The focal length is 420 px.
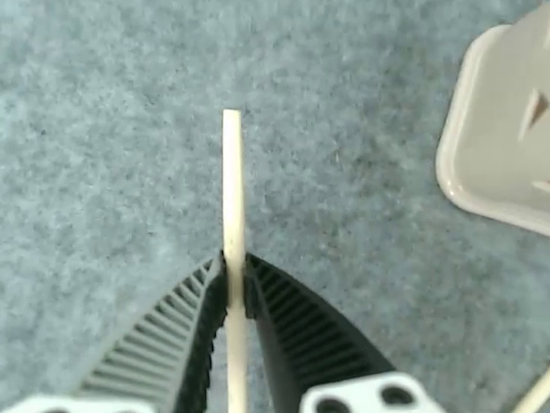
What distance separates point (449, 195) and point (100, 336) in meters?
0.14

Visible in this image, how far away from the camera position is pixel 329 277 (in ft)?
0.51

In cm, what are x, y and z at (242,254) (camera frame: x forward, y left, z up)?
(13.1, 1.0, -1.5)

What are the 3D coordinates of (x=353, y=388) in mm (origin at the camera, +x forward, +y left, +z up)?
(73, -14, -32)

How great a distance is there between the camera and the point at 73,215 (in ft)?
0.49

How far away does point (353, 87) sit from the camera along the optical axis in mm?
159

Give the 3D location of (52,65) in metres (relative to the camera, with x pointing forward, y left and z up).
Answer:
(0.152, 0.080, 0.051)

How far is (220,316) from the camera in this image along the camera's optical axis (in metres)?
0.12

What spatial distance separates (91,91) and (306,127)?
0.08 metres

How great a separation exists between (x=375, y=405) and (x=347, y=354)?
16 mm

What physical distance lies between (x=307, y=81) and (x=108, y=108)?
2.88 inches

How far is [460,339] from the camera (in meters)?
0.15

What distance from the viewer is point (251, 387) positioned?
150mm

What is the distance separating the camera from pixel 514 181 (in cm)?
13.2

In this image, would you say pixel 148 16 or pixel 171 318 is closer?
pixel 171 318

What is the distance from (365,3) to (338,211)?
0.08 metres

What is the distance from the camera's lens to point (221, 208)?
0.15m

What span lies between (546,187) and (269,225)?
88 mm

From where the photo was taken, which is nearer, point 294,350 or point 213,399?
point 294,350

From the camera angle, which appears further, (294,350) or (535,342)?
(535,342)

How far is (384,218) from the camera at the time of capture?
6.16 inches
